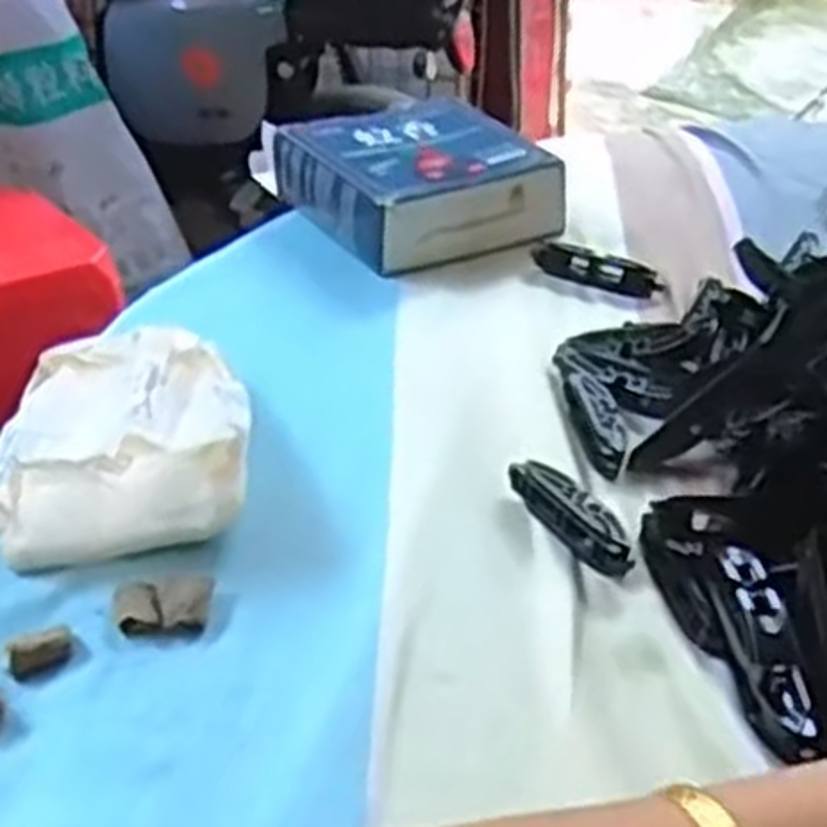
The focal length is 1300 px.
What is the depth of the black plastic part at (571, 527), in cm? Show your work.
Endpoints: (517, 462), (629, 571)
Physical span ≈ 6.8 cm
Span in the image = √((629 - 517)² + (571 - 462)²) = 156 px
Distance from the camera = focal length · physical span / span in the image = 1300 · 6.8 / 156 = 56.7 cm
